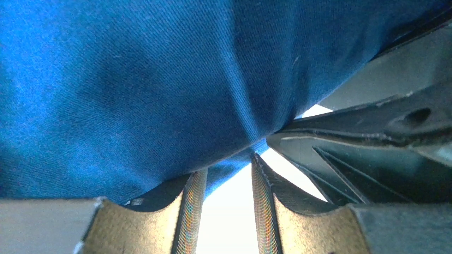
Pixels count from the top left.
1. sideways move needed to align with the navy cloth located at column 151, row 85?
Left: 26 millimeters.
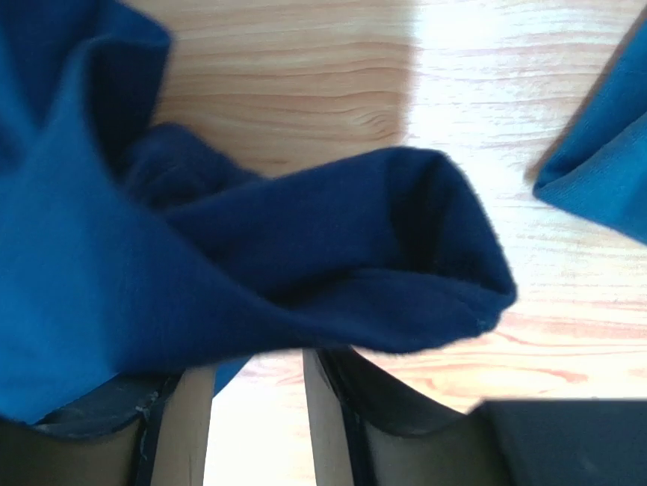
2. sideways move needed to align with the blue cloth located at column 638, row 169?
Right: 89 millimeters.
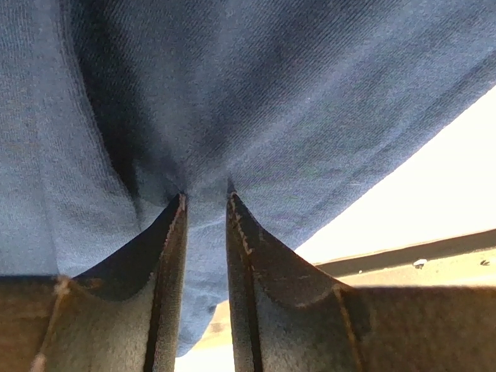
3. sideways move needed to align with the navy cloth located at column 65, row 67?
Left: 35 millimeters.
